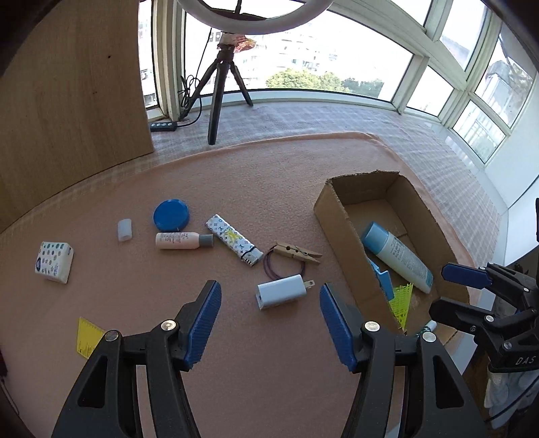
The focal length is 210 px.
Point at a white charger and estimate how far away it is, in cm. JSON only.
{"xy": [281, 291], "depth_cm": 19.9}
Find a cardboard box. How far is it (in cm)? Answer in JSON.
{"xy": [334, 216], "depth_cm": 24.8}
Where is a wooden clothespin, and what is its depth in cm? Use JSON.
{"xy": [296, 252], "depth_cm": 25.4}
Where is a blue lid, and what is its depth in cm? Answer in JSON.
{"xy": [171, 216], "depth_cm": 24.9}
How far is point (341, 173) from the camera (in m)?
0.362
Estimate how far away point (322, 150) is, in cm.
39.0
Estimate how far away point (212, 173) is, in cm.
31.3
